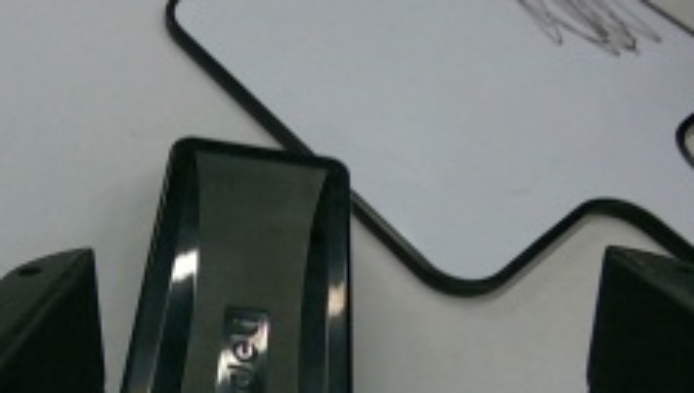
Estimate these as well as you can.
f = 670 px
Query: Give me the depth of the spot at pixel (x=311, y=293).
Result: Roughly 16cm
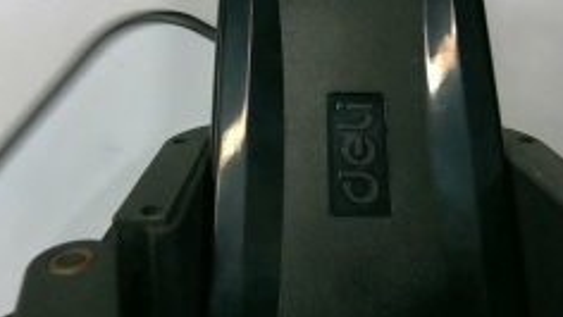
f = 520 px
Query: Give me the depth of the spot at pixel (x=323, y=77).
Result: Roughly 8cm
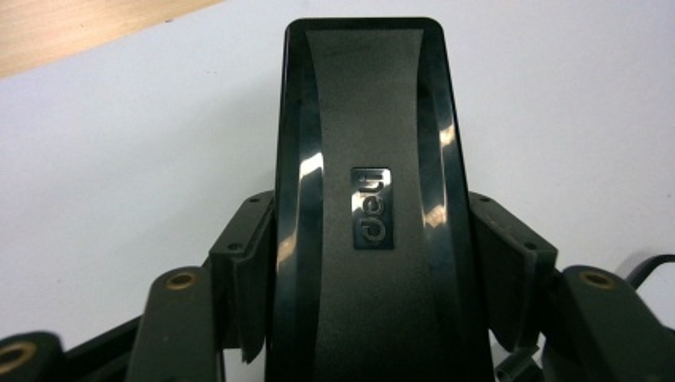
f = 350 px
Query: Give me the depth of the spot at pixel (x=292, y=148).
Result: Roughly 9cm
